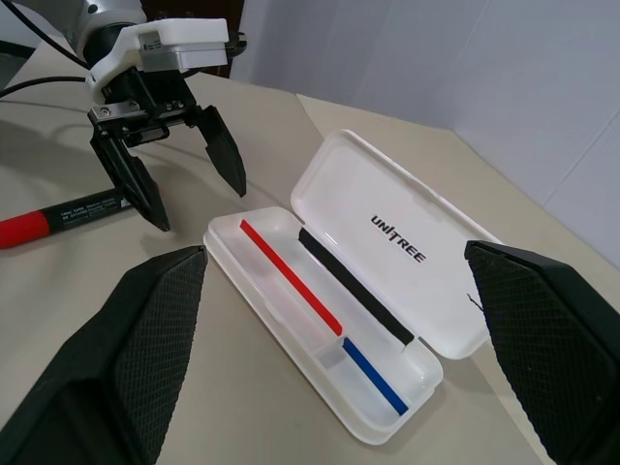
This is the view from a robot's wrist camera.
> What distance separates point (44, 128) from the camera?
0.339 m.
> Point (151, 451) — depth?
0.067 m.
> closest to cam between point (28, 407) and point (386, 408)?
Point (28, 407).
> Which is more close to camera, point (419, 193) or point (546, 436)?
Point (546, 436).
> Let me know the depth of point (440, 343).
0.273 m.
